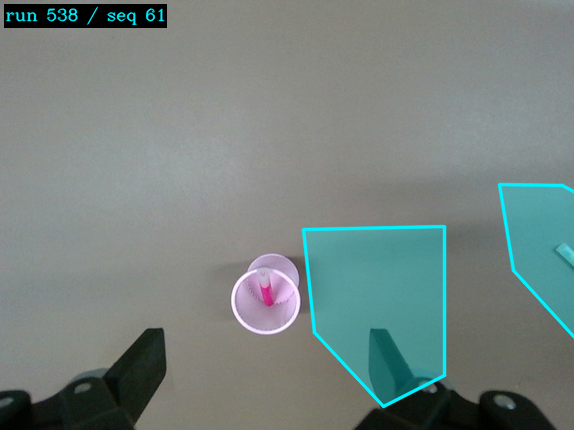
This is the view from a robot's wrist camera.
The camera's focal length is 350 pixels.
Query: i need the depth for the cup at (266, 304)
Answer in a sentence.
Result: The range from the camera to the cup at (266, 304) is 21.2 in.
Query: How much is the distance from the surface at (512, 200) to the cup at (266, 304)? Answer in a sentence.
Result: The estimated distance from the cup at (266, 304) to the surface at (512, 200) is 15.8 in.
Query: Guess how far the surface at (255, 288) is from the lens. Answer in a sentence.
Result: The surface at (255, 288) has a depth from the camera of 21.5 in.
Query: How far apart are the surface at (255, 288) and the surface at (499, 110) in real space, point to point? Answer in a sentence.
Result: The segment joining the surface at (255, 288) and the surface at (499, 110) has a length of 17.7 in.
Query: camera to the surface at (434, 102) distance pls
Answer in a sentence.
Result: The surface at (434, 102) lies at roughly 19.7 in from the camera.
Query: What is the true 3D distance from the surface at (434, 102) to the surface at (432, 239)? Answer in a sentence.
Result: Going straight from the surface at (434, 102) to the surface at (432, 239) covers 8.0 in.
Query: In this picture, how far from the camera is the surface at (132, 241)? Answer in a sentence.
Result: Measured from the camera, the surface at (132, 241) is 21.9 in away.
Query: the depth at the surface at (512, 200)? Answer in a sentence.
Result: The surface at (512, 200) lies at roughly 20.3 in from the camera.
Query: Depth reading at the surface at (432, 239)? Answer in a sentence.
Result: Looking through the camera, the surface at (432, 239) is about 20.8 in away.
